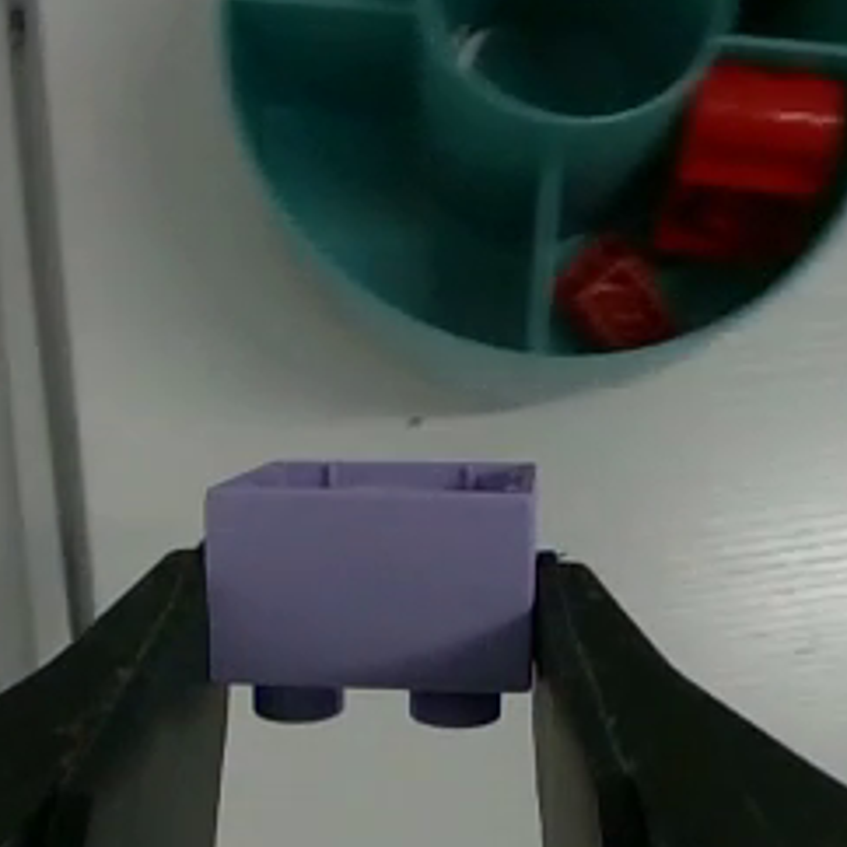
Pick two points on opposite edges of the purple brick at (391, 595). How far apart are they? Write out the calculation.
True size ≈ 3.2 cm
Edges: (208, 595), (533, 595)
Size in the image = 533 − 208 = 325 px
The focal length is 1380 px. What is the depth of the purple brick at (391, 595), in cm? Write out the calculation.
Depth = focal length × true size ÷ size in the image = 1380 × 3.2 ÷ 325 = 13.6 cm
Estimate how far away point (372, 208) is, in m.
0.355
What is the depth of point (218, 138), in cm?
38.2
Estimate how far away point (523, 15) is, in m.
0.355
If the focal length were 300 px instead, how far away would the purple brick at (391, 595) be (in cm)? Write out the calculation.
Depth = focal length × true size ÷ size in the image = 300 × 3.2 ÷ 325 = 3.0 cm
